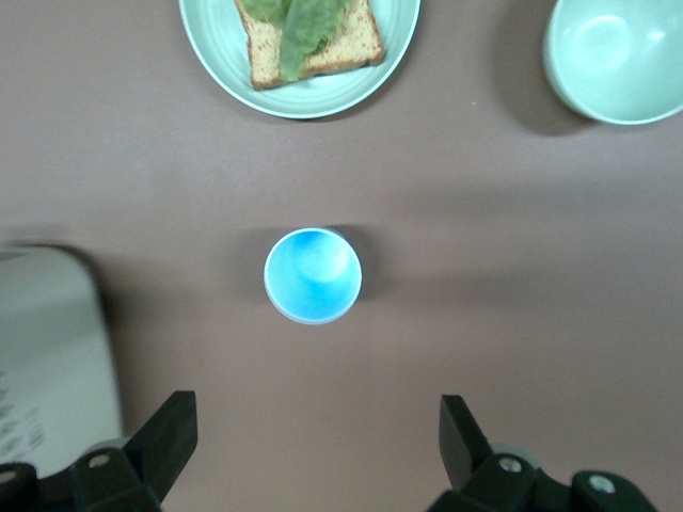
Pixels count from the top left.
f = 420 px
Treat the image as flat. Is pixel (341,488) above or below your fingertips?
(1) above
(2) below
2
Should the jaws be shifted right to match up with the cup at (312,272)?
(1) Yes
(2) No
2
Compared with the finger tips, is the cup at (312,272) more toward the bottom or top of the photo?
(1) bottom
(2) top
2
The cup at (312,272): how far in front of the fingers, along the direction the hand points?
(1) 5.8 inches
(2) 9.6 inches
2
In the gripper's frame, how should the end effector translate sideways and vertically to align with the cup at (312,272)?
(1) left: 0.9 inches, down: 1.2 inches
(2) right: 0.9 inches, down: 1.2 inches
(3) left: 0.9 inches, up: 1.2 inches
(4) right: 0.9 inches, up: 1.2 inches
3
